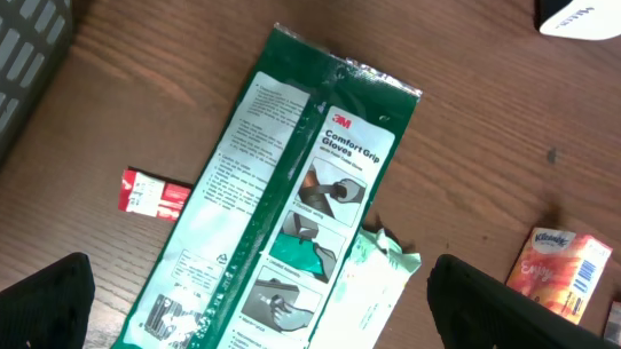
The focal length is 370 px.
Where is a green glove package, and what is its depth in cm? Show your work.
Location: (238, 292)
Endpoints: (196, 184), (349, 260)
Size in the image = sqrt((349 - 196)^2 + (260 - 184)^2) = 171 px
True size: about 13.4 cm
Distance = focal length * true size / size in the image = 370 * 13.4 / 171 = 29.0 cm
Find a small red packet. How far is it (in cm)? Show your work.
Location: (155, 195)
Endpoints: (121, 187), (182, 206)
Size in the image = sqrt((182 - 121)^2 + (206 - 187)^2) = 64 px
True size: about 5.2 cm
Distance = focal length * true size / size in the image = 370 * 5.2 / 64 = 30.1 cm
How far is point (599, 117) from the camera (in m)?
0.371
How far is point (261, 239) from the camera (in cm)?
29.0
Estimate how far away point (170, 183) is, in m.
0.311
